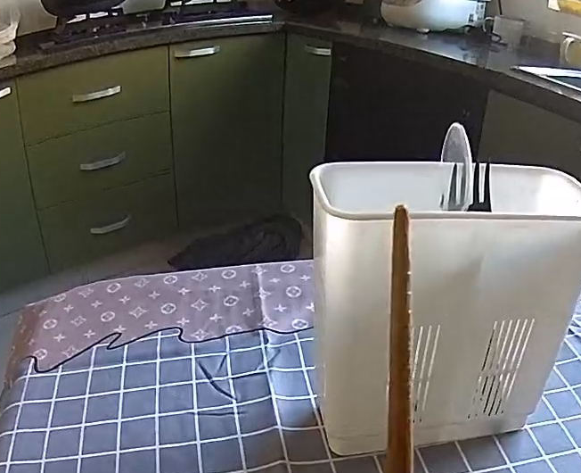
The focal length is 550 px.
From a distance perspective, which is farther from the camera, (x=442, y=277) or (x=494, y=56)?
(x=494, y=56)

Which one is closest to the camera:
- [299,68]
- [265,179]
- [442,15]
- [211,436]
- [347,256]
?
[347,256]

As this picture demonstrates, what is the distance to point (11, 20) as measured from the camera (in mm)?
1623

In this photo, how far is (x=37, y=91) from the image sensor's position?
145.0cm

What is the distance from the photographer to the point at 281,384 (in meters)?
0.359

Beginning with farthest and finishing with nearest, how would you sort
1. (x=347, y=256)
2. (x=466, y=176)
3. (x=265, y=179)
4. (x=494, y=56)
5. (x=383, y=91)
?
(x=265, y=179) > (x=383, y=91) > (x=494, y=56) > (x=466, y=176) > (x=347, y=256)

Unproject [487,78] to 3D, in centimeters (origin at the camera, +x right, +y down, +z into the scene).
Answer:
(39.0, -34.5, 106.7)

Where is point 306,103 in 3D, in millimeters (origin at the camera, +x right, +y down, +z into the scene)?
(38, -435, 1756)

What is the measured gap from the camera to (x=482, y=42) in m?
1.494

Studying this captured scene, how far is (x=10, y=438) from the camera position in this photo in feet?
1.045

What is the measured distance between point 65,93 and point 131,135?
0.866 ft

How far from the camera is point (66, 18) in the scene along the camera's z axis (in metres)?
1.625

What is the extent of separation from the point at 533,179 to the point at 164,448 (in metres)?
0.268

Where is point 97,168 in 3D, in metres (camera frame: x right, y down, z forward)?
(-0.607, -0.236, 1.655)

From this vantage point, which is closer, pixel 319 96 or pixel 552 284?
pixel 552 284

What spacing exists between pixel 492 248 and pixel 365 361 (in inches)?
3.29

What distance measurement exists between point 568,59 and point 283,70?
917 millimetres

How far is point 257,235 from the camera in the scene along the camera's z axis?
201.2cm

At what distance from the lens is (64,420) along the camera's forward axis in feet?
1.095

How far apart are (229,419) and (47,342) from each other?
0.595 ft

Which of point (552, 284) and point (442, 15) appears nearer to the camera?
point (552, 284)

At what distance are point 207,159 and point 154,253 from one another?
371 mm

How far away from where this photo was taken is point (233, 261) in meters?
1.875
